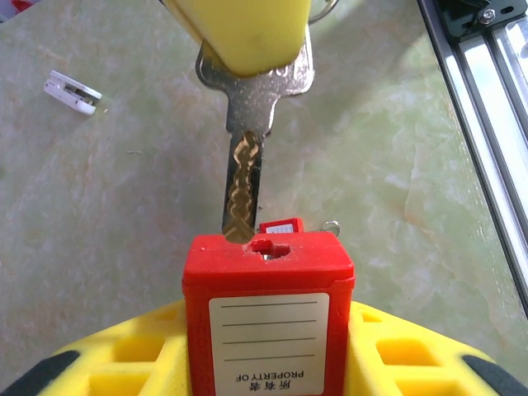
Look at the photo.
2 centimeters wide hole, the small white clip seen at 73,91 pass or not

nope

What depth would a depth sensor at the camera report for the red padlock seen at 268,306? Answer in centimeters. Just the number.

7.0

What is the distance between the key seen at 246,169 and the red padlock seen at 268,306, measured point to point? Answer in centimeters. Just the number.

3.0

